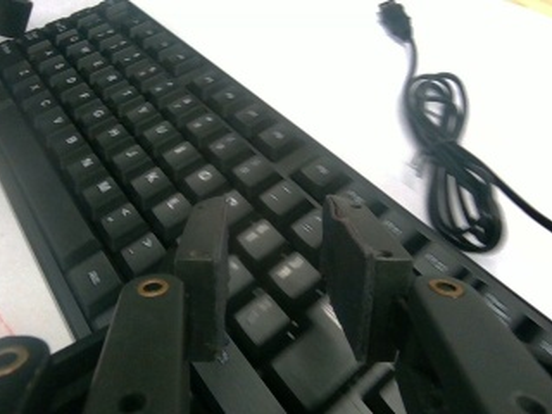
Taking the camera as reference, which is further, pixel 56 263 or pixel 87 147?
pixel 87 147

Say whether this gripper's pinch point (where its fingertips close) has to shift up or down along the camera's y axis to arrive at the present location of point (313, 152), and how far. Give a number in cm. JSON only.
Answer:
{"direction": "up", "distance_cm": 3.1}

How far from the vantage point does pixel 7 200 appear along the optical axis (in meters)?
0.175

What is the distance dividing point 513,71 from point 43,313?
29.4 cm

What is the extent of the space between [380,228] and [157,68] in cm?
17.4

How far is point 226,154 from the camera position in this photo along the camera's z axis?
0.546 ft

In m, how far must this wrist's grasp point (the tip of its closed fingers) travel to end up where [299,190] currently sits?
0.046

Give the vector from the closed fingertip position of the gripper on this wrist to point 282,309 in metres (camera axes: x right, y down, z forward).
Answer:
(0.003, 0.029, 0.017)

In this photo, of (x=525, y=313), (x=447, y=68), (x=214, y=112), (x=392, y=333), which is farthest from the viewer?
(x=447, y=68)

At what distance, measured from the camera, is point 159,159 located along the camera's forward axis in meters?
0.170

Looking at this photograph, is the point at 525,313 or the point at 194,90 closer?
the point at 525,313

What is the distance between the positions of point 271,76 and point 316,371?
7.18 inches

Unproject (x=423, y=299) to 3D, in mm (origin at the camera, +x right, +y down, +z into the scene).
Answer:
(26, 16, 69)

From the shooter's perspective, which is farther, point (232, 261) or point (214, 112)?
point (214, 112)

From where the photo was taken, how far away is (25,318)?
141 mm

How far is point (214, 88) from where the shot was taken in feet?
0.646

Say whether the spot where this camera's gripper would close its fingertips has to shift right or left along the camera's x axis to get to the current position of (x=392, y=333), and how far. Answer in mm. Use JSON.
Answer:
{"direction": "right", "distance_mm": 25}

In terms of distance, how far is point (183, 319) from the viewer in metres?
0.063

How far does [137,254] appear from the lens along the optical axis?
13.7 centimetres

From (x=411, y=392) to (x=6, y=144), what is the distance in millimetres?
200

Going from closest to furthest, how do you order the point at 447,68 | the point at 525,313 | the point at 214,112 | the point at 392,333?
the point at 392,333 → the point at 525,313 → the point at 214,112 → the point at 447,68

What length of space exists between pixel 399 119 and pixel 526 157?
0.065 meters

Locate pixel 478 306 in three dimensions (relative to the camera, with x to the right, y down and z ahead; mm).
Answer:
(35, 17, 68)

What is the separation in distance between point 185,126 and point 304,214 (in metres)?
0.075

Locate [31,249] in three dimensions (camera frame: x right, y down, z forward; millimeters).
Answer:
(-100, 17, 145)

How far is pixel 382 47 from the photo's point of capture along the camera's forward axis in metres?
0.262

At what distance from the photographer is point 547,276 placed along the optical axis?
162mm
